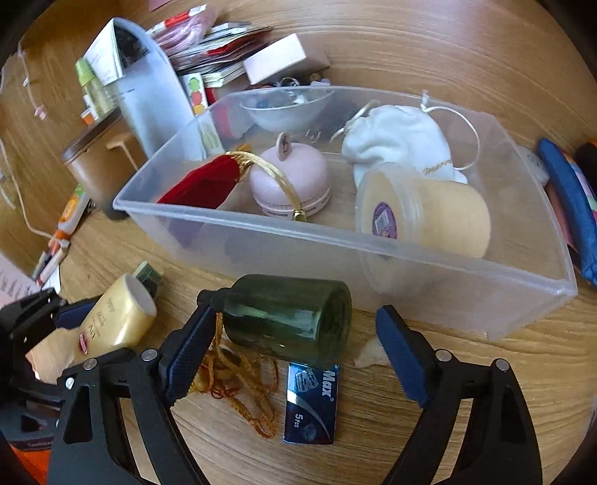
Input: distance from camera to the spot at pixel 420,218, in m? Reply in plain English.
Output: The spot at pixel 420,218 lies at roughly 0.08 m from the camera.
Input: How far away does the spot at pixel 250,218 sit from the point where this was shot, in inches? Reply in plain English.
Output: Along the camera's viewing axis, the spot at pixel 250,218 is 3 in out.
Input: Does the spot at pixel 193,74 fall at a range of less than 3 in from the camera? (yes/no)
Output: no
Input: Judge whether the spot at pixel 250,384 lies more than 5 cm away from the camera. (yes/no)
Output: yes
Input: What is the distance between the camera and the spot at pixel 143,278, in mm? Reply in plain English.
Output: Along the camera's viewing axis, the spot at pixel 143,278 is 142 mm out.
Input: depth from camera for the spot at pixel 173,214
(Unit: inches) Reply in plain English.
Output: The range from the camera to the spot at pixel 173,214 is 4 in.
